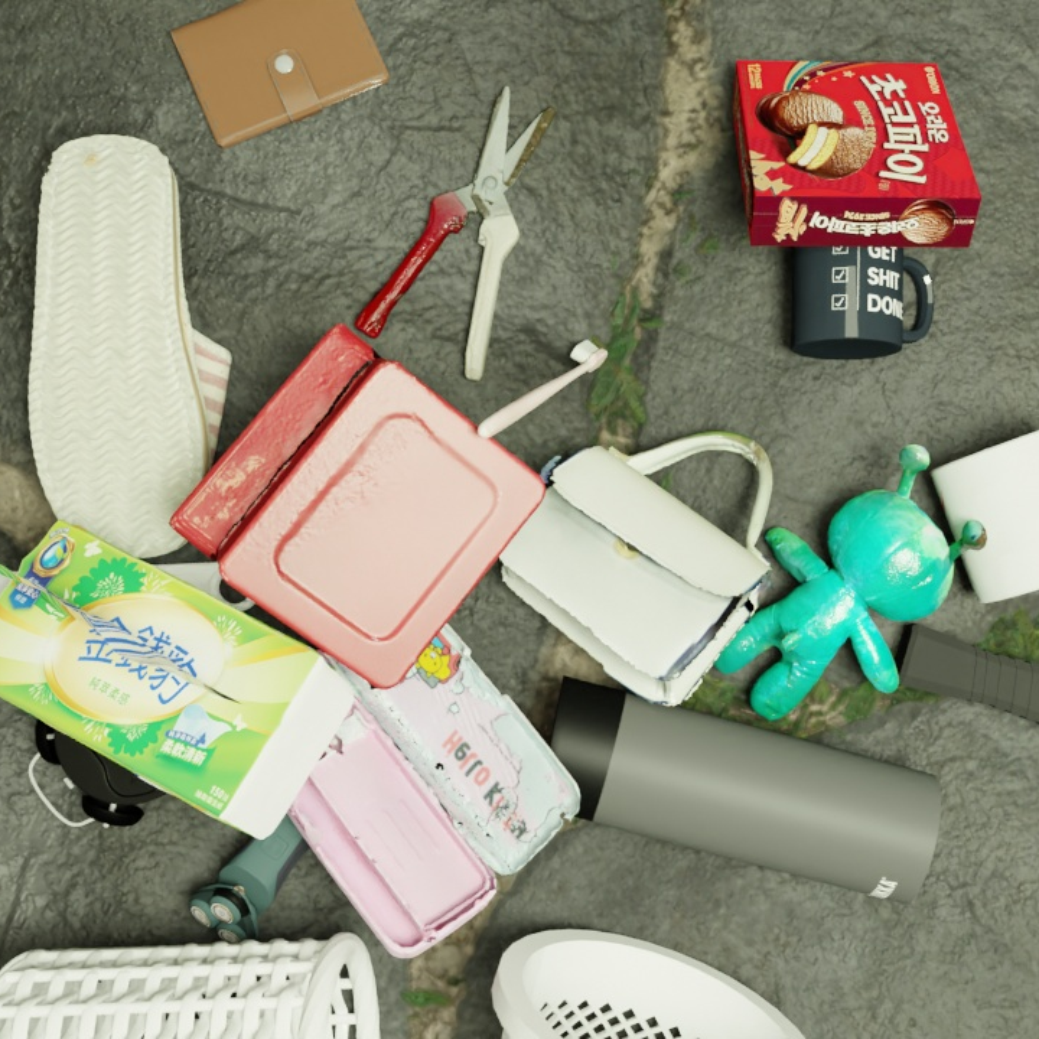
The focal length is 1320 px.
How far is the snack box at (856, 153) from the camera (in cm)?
83.2
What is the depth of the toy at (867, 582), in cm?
83.3
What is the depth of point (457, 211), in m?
0.863
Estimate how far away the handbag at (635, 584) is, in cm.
82.2
